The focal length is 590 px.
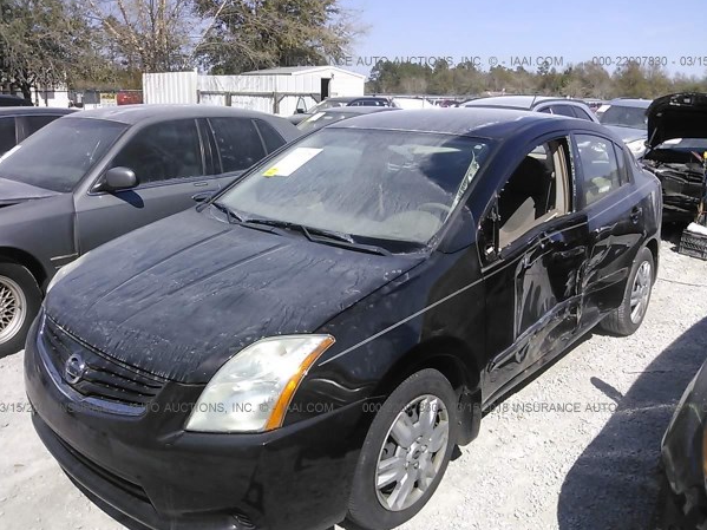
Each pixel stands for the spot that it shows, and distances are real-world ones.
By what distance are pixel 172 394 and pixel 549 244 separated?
2.12m

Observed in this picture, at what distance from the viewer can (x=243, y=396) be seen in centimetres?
205

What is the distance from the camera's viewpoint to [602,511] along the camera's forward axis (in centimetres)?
267

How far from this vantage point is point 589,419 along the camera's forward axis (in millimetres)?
3463

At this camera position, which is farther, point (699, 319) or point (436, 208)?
point (699, 319)

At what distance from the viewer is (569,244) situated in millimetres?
3380

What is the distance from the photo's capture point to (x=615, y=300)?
13.6 feet

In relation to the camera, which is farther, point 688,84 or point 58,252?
point 688,84

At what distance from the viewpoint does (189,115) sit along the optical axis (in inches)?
205

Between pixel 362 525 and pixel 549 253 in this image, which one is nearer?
pixel 362 525

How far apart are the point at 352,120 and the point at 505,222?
1.32 metres

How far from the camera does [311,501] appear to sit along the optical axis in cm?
209

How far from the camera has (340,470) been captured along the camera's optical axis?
2141 millimetres

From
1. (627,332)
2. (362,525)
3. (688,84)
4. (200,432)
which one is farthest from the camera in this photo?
(688,84)

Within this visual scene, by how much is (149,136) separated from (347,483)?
3616mm

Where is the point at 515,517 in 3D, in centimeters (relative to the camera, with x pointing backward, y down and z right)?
(-265, 113, 72)

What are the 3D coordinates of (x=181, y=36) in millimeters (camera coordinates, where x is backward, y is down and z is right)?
(-28047, -10772, -8107)

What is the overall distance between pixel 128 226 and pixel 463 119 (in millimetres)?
2649

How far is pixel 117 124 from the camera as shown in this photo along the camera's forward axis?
15.9ft

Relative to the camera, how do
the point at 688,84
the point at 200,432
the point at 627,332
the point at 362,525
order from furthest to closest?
1. the point at 688,84
2. the point at 627,332
3. the point at 362,525
4. the point at 200,432

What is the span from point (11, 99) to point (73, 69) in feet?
70.6

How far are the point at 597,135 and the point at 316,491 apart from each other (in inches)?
122

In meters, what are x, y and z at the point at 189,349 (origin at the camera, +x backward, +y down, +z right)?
(-2.14, 0.31, -0.59)
